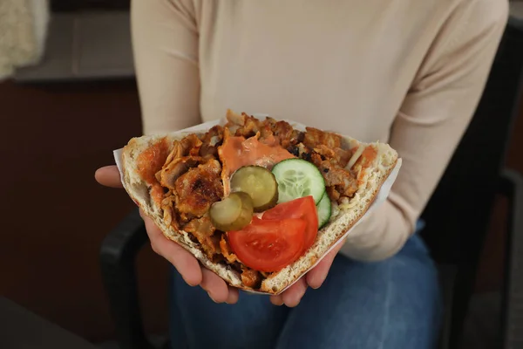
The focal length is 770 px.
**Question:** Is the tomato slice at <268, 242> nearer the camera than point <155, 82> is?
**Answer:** yes

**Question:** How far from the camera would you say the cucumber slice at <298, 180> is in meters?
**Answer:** 0.641 m

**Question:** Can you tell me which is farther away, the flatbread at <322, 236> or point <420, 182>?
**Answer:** point <420, 182>

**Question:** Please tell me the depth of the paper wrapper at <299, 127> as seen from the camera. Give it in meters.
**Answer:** 0.712 m

